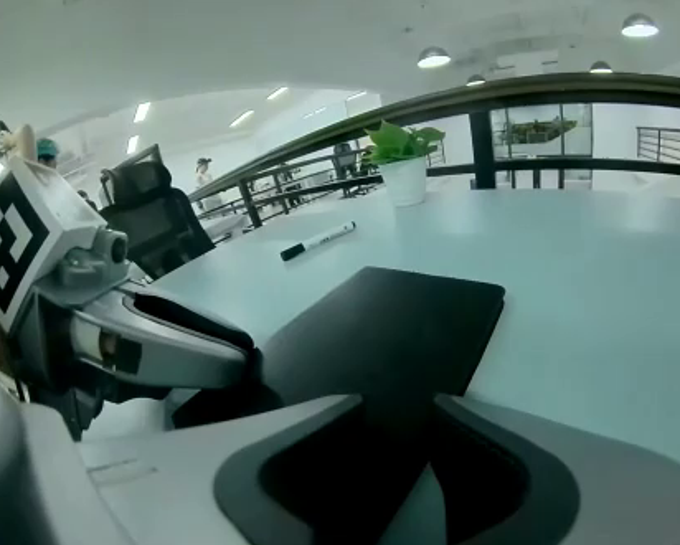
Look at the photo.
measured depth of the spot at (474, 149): 61.9 cm
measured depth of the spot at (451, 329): 13.3 cm
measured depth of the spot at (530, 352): 12.2 cm
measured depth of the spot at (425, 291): 16.5 cm
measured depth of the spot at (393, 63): 400.1 cm
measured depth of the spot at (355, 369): 13.5 cm
